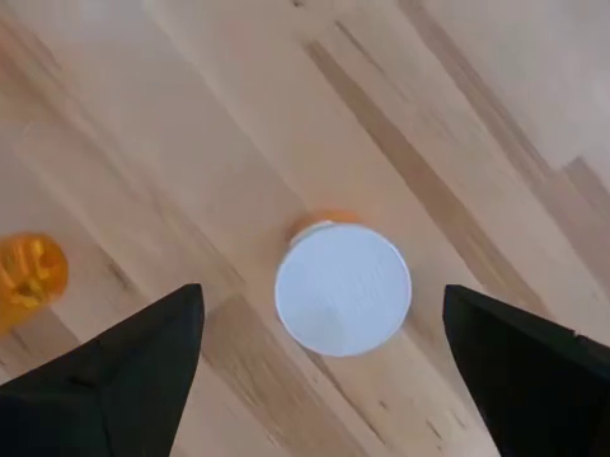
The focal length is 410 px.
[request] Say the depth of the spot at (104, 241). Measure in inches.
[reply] The camera is 7.8 inches from the spot at (104, 241).
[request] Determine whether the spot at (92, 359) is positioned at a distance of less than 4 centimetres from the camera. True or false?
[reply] false
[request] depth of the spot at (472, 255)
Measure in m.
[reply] Maybe 0.199 metres.
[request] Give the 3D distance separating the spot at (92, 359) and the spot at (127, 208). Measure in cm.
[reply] About 14.4 centimetres apart.
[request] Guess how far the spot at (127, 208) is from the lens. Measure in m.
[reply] I'd estimate 0.195 metres.
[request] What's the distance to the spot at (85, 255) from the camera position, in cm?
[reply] 19.9 centimetres or so.
